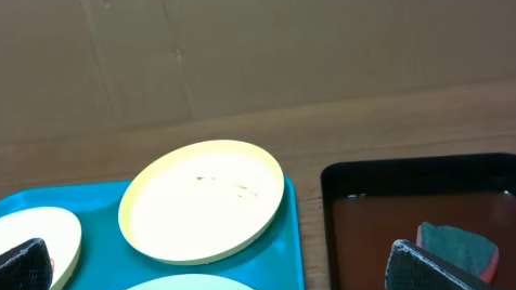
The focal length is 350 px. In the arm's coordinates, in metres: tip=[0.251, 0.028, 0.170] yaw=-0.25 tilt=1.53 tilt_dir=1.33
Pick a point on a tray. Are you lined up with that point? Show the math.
Tray: at (95, 207)
Where the gripper would land if it went straight down: below the picture
Error right in the picture ≈ -0.200 m
Error up in the picture ≈ 0.291 m
Picture right, in the arm's axes = (cos(yaw), sin(yaw)) = (cos(-0.25), sin(-0.25)) = (0.969, -0.247)
Picture up, in the arm's axes = (-sin(yaw), cos(yaw)) = (0.247, 0.969)
Move = error right × picture right + error up × picture up = -0.200 × (0.969, -0.247) + 0.291 × (0.247, 0.969) = (-0.122, 0.331) m
New position = tip + move = (0.251, 0.028) + (-0.122, 0.331) = (0.129, 0.359) m
Distance to move = √((-0.122)² + 0.331²) = 0.353 m
Lined up (within 0.02 m)? 0.353 ≥ 0.02, so no
